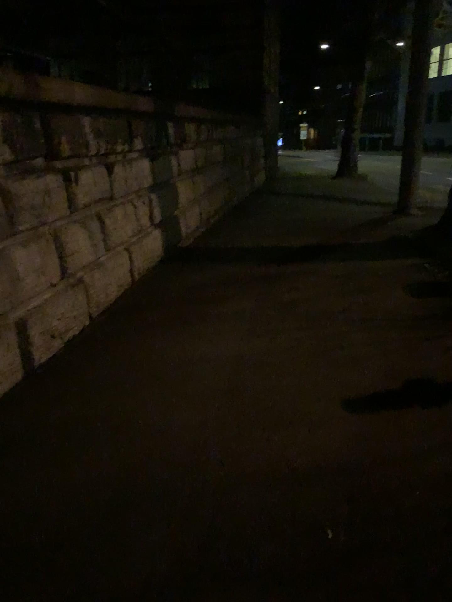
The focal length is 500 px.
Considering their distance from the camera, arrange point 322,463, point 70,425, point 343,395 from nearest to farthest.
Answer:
point 322,463 → point 70,425 → point 343,395

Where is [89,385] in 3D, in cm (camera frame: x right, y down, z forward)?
(-89, 60, 328)

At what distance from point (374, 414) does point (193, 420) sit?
40.8 inches

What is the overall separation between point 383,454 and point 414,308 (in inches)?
98.3

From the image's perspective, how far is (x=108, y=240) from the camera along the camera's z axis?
16.2 ft

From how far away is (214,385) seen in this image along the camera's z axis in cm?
327

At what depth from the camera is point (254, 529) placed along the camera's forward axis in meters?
2.03

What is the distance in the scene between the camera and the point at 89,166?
4555 millimetres

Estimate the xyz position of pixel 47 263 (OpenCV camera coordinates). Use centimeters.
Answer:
(-132, -23, 373)

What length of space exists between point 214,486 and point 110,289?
9.87 feet

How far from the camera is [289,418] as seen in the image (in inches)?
112

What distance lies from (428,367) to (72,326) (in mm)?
2733

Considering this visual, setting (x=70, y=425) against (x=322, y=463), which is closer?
(x=322, y=463)

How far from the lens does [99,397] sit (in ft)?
10.2

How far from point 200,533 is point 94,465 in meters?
0.70

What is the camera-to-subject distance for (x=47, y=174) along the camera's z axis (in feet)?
12.4

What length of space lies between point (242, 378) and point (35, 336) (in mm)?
1478

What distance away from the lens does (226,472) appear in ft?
7.80

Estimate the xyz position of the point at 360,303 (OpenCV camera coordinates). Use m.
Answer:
(1.31, 0.09, 4.86)

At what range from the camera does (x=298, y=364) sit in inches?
140

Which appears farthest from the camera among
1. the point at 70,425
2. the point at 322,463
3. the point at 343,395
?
the point at 343,395
